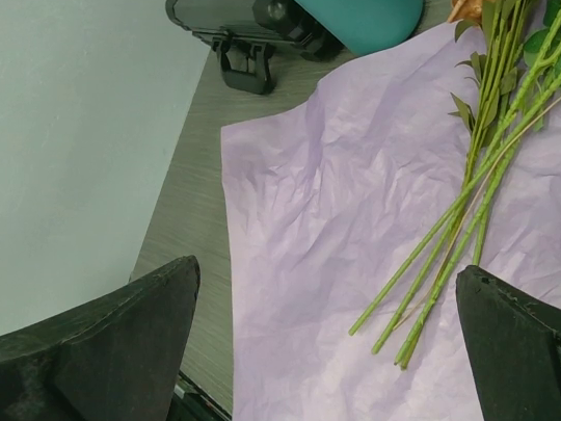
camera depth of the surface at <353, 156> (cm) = 45.9
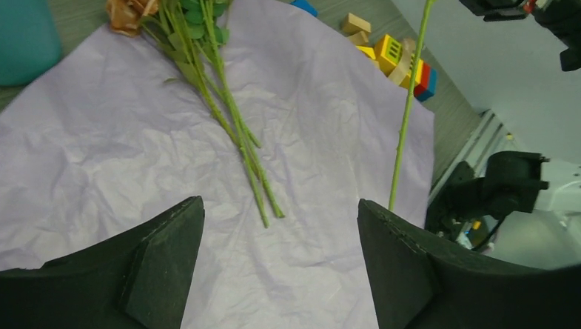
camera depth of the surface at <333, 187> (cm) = 47.1
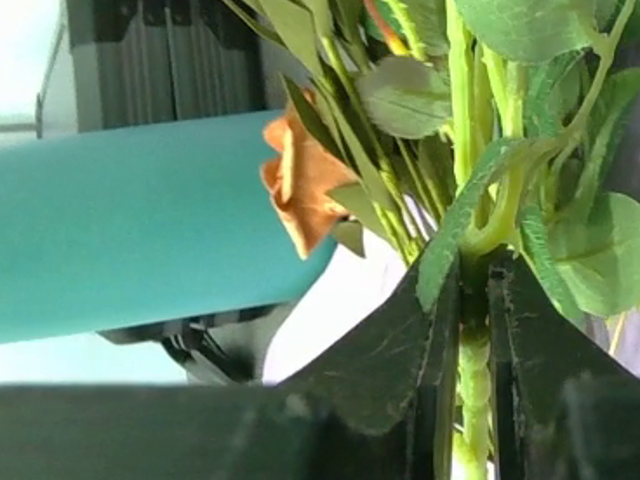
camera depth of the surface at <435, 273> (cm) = 12.3
